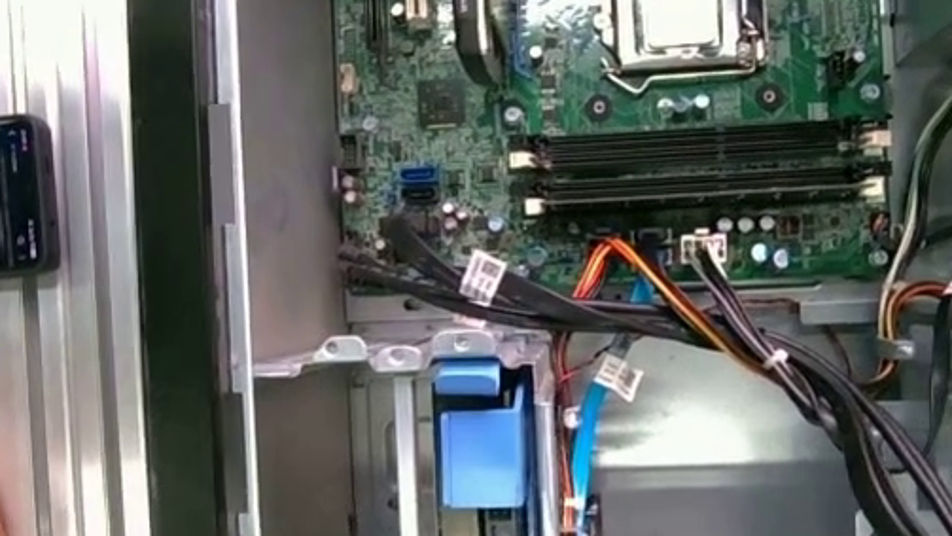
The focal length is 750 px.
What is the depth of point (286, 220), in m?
0.278
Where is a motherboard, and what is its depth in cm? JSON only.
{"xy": [608, 31], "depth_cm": 33.4}
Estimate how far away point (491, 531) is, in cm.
20.5
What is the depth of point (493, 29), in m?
0.285
